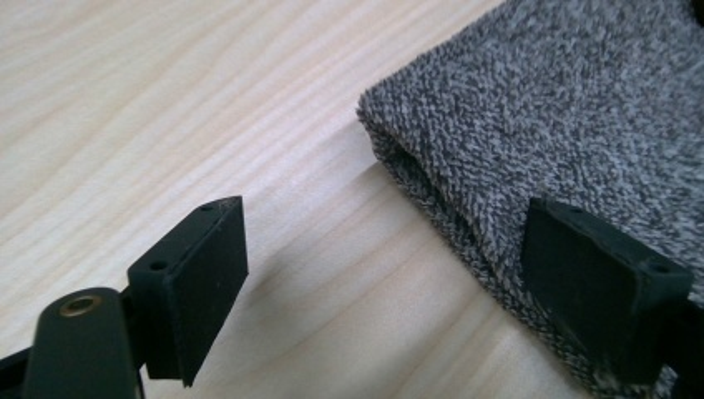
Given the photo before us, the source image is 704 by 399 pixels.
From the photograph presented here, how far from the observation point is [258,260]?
0.11 meters

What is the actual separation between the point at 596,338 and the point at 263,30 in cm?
15.2

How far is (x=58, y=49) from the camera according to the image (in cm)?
14.7

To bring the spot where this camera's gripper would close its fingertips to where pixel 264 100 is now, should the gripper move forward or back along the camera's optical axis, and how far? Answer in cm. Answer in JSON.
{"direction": "forward", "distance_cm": 2.4}

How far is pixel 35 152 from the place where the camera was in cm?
12.8

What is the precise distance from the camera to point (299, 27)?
0.495 ft

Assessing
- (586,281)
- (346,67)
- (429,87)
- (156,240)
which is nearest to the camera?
(586,281)

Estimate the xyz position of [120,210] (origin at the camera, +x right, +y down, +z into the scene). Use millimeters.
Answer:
(-77, 4, 119)

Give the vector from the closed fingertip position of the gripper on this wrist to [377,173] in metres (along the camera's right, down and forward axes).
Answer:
(-0.001, -0.015, 0.012)

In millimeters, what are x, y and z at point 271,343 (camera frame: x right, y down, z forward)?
(-23, 41, 103)

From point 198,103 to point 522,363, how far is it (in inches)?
5.46

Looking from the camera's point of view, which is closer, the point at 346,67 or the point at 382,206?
the point at 382,206

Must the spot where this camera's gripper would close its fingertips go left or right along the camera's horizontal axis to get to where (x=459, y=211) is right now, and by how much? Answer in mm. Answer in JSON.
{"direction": "right", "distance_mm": 18}

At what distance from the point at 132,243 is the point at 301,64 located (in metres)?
0.09

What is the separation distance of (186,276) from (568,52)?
0.393 feet

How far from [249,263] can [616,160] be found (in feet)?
0.36

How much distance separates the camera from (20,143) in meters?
0.13

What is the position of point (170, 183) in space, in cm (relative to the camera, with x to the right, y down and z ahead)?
(-6.2, -0.5, 12.3)

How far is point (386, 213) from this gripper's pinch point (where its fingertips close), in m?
0.006

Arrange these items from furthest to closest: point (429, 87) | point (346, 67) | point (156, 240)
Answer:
point (346, 67) → point (156, 240) → point (429, 87)

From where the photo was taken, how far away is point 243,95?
0.450 feet

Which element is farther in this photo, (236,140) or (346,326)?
(236,140)

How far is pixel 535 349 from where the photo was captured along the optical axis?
0.10m

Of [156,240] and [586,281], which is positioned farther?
[156,240]

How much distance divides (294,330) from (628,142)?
11.0 centimetres

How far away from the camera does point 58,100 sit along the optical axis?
0.449ft

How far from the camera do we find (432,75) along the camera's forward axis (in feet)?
0.31
